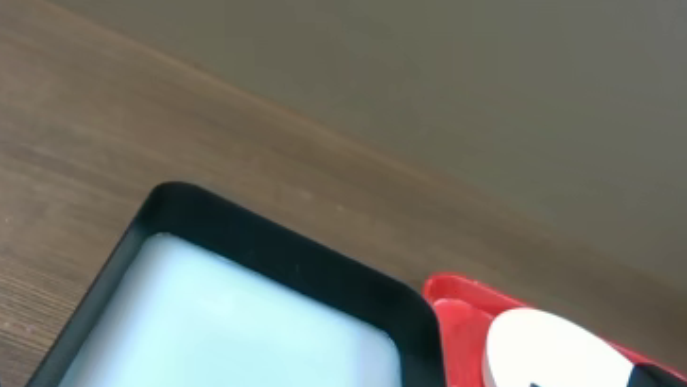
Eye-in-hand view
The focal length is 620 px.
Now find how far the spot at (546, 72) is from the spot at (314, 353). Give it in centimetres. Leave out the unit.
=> 38.3
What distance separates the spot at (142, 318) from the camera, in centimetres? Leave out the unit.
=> 31.0
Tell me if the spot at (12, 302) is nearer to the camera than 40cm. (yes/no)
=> yes
